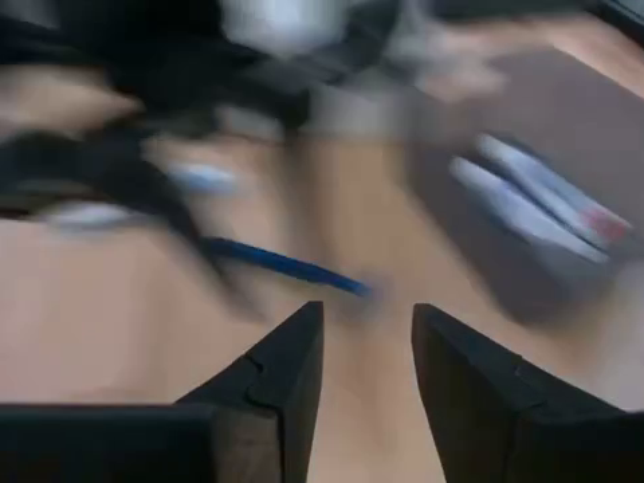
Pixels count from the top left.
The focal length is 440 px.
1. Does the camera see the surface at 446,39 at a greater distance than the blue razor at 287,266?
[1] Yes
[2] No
[1]
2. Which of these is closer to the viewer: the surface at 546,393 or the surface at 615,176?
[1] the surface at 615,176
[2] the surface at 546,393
[2]
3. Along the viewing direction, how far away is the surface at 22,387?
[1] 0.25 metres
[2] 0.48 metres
[1]
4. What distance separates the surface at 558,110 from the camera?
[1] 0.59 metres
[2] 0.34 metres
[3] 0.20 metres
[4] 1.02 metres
[2]
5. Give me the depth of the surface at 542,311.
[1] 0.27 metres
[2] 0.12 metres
[1]
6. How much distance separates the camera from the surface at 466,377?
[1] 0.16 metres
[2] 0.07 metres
[2]
